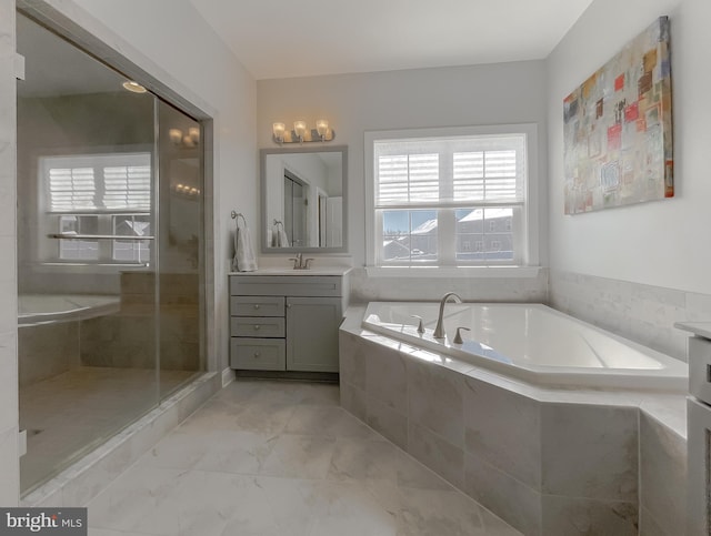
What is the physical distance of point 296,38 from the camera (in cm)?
266

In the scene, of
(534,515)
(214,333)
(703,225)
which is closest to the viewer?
(534,515)

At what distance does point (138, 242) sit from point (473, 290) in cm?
252

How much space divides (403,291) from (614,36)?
2.19 meters

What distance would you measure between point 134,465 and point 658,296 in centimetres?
267

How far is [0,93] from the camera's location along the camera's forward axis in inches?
44.3

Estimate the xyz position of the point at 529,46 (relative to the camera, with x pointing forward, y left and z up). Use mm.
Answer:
(2793, -1369, 1750)

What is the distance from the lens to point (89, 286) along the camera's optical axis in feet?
5.64

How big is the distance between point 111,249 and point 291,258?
5.28ft

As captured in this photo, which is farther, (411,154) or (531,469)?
(411,154)

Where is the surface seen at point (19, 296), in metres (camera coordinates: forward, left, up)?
(1.31, 1.24, -0.11)

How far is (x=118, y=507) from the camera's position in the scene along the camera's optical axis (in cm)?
140

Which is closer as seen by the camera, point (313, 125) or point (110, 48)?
point (110, 48)

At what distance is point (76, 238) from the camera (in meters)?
1.61

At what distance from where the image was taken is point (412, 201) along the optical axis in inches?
128

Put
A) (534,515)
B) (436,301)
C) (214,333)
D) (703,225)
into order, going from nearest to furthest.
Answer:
(534,515) → (703,225) → (214,333) → (436,301)

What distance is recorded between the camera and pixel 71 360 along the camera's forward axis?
163 cm

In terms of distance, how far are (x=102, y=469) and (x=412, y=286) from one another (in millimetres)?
2376

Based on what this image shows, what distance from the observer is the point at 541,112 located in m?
3.02

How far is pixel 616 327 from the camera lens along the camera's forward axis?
211 centimetres

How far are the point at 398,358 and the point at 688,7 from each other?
2.06 m

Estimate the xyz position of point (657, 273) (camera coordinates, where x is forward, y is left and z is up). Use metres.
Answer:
(1.78, -1.51, -0.03)

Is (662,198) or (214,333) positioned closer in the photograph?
(662,198)
